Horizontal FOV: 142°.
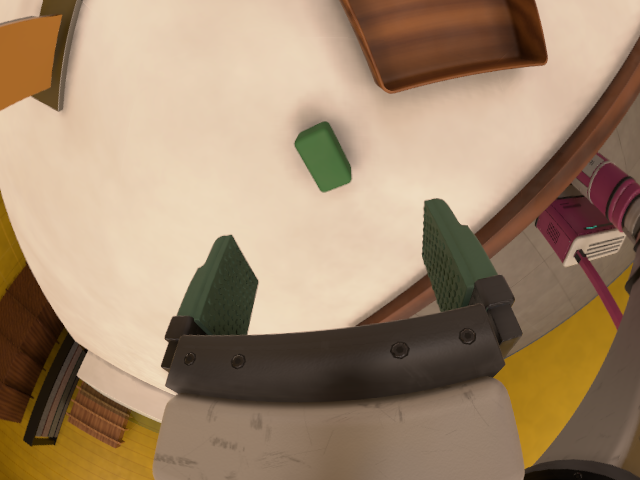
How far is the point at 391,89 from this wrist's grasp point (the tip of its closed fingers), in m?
0.168

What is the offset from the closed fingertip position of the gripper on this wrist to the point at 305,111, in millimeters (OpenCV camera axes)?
(-22, -147, 135)

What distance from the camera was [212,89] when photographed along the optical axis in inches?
9.84

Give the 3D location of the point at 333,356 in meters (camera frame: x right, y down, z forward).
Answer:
(0.003, 0.029, 0.060)

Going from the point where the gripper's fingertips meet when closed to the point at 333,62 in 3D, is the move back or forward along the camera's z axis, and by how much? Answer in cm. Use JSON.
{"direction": "forward", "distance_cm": 9.6}

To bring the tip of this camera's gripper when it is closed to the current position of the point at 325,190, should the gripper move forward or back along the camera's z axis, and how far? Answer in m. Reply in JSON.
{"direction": "forward", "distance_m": 0.156}

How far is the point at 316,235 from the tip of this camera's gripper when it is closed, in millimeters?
250

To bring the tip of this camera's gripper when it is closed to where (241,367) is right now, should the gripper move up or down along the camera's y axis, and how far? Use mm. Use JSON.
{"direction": "down", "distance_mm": 32}

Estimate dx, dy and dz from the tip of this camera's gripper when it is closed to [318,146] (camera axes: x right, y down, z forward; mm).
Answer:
(-7, -99, 122)

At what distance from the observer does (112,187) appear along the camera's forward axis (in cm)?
34.5

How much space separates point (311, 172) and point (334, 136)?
0.048 m

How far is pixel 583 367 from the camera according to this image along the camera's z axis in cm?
176.8

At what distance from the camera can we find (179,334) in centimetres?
8.1

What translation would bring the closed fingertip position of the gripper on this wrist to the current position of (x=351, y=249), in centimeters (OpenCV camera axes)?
(4.3, 1.1, 26.2)

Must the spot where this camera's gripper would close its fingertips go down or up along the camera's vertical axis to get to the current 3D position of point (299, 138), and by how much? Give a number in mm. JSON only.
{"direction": "up", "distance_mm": 108}

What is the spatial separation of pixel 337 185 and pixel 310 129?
6.9 centimetres

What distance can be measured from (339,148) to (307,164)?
39 millimetres

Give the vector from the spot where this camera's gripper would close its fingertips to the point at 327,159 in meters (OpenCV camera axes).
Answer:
(0.002, -0.087, 0.131)

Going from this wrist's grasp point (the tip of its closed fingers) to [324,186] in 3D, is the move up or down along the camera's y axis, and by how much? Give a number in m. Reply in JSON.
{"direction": "up", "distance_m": 0.062}

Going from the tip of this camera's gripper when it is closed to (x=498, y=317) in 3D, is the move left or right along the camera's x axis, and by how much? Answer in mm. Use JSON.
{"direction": "right", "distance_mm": 47}
